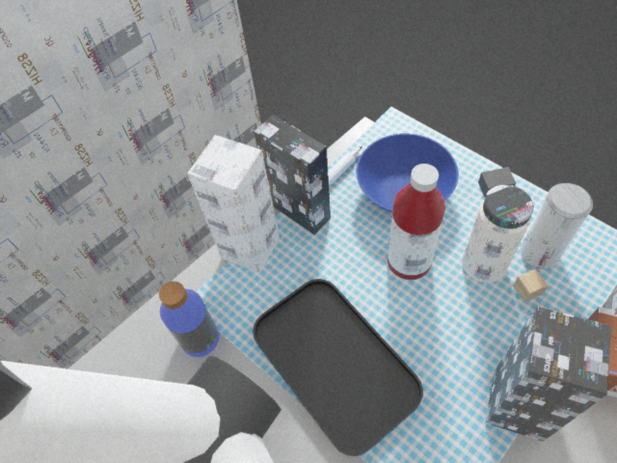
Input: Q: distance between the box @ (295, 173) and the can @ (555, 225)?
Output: about 33.2 centimeters
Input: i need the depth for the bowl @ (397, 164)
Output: about 87.3 centimeters
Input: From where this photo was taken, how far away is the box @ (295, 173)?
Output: about 72.0 centimeters
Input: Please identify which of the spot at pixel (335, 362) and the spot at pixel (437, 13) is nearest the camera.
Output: the spot at pixel (335, 362)
